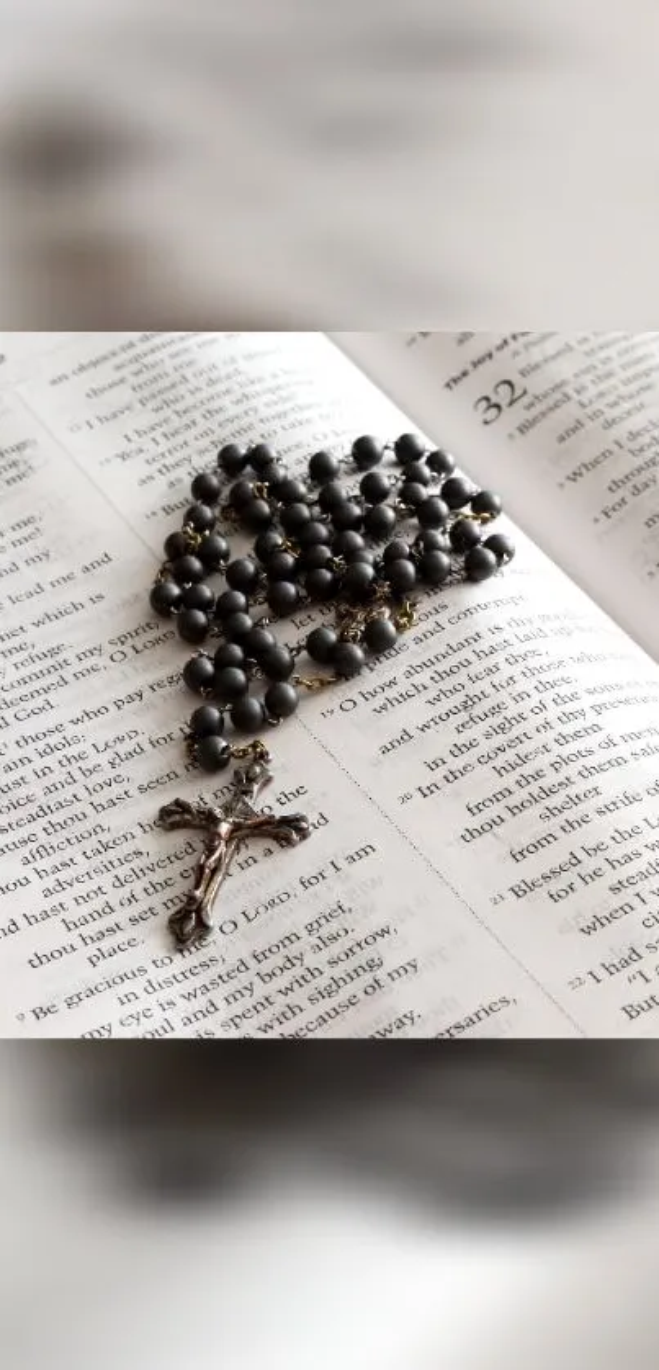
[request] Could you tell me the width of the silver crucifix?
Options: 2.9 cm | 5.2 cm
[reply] 2.9 cm
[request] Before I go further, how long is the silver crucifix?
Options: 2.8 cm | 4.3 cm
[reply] 4.3 cm
